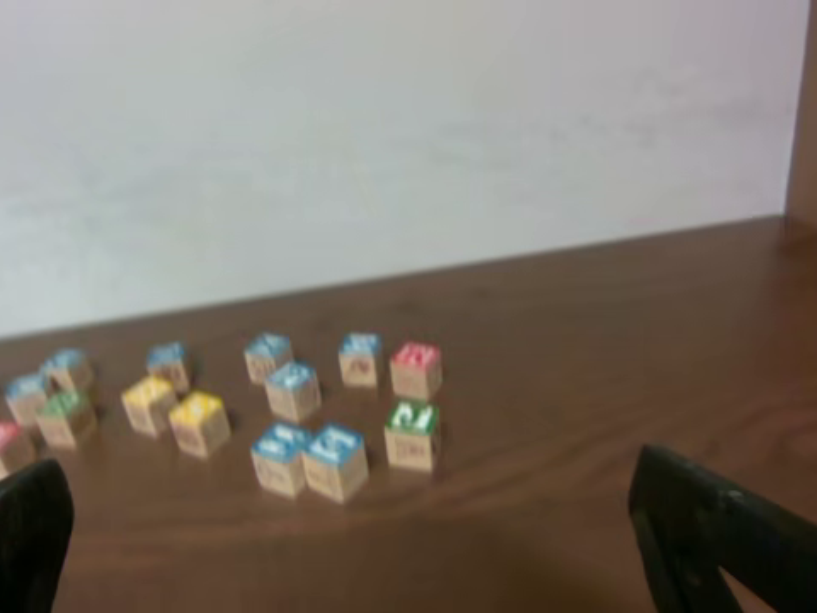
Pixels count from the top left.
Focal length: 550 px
If I drag the green block at x=414, y=418 straight toward the yellow-topped cube at x=198, y=423, which way does it move in the image, right or left?
[A] right
[B] left
Answer:
[B] left
If the gripper drifted off the yellow-topped cube at x=198, y=423 and ended up over the red-lettered wooden cube at x=417, y=360, which way did it drift, right or left?
[A] right
[B] left
Answer:
[A] right
Would a rule saying the gripper must be to the left of the green block at x=414, y=418, in the camera's view, be satisfied?
[A] yes
[B] no
Answer:
[A] yes
Would the red-lettered wooden cube at x=417, y=360 survive a crop that discards everything to the left of the gripper?
[A] yes
[B] no
Answer:
[A] yes
